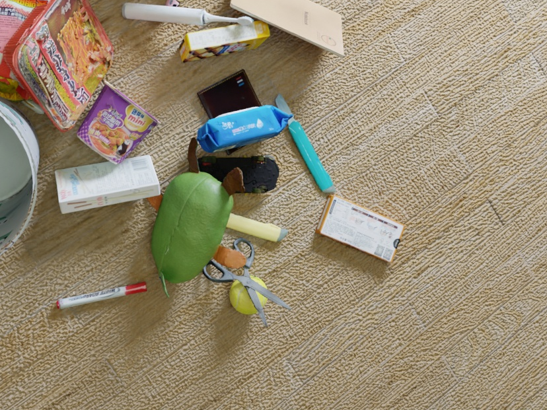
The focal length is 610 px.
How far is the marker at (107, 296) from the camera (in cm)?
99.4
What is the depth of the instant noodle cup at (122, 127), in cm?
96.7
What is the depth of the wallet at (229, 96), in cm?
105.6
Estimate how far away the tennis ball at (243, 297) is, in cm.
102.7
